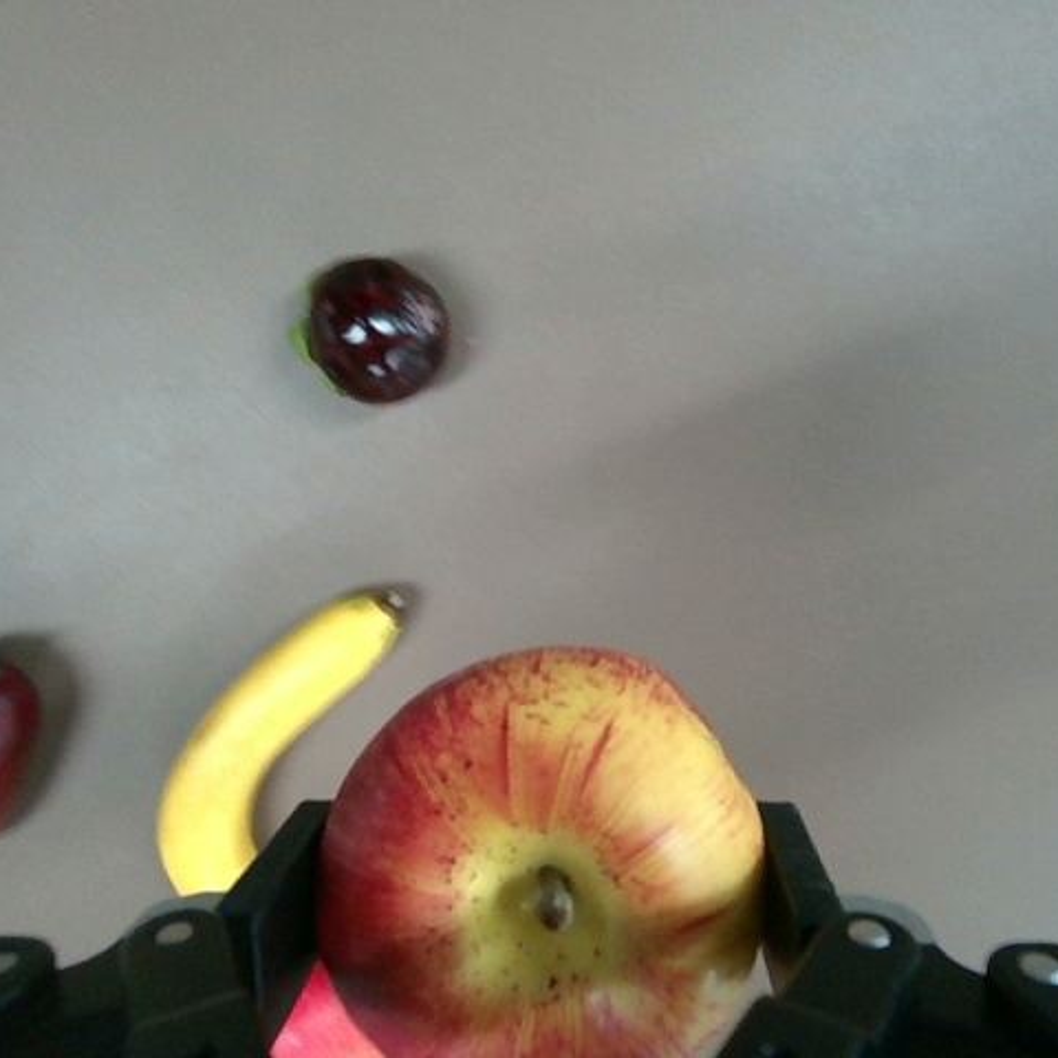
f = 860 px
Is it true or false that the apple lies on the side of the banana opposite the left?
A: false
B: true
B
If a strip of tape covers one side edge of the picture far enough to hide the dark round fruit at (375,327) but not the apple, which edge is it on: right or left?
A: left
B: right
A
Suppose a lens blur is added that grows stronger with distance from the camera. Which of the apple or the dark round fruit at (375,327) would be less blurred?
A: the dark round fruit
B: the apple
B
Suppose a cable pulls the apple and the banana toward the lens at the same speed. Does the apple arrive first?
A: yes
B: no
A
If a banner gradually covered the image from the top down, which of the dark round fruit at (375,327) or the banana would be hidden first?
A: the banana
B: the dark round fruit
B
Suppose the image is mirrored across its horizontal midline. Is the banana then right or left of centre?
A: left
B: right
A
